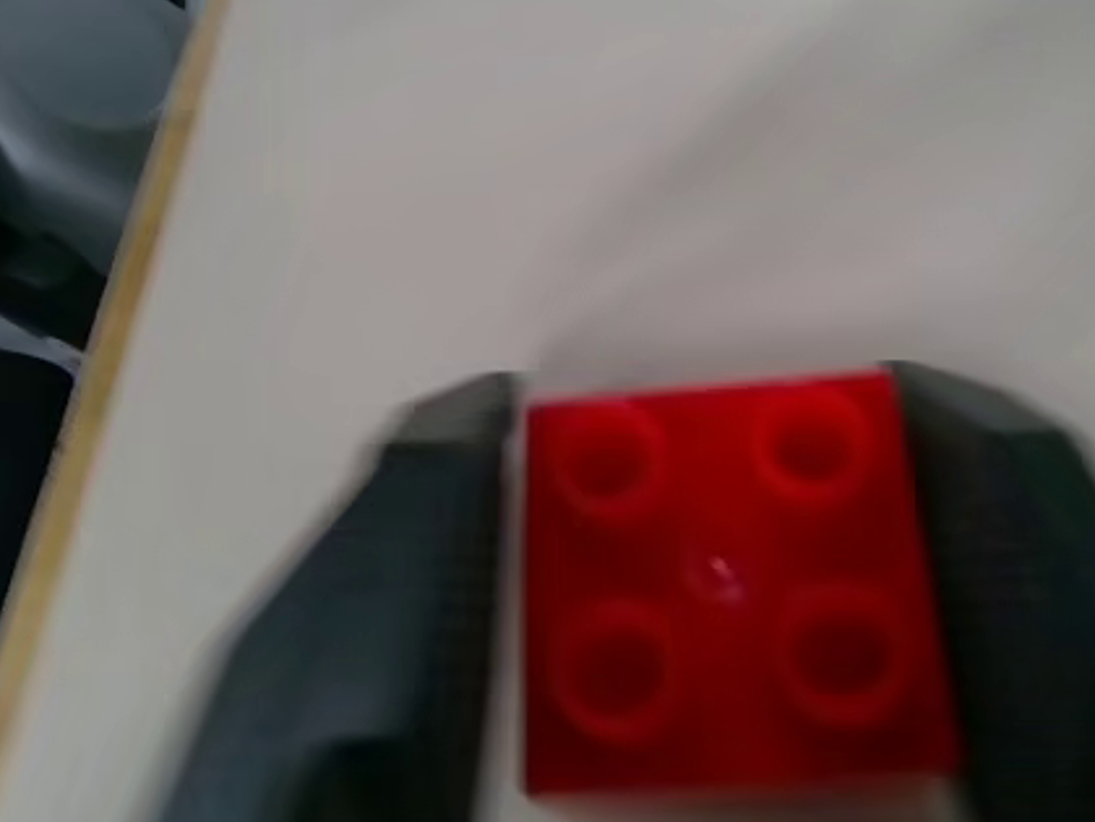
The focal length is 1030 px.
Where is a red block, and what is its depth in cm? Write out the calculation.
Location: (731, 619)
Edges: (709, 390), (744, 788)
Size in the image = √((744 − 709)² + (788 − 390)²) = 400 px
Physical size ≈ 3.1 cm
Distance from the camera = focal length × physical size ÷ size in the image = 1030 × 3.1 ÷ 400 = 8.0 cm
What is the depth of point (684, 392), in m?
0.086
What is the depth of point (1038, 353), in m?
0.105
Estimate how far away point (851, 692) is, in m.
0.078
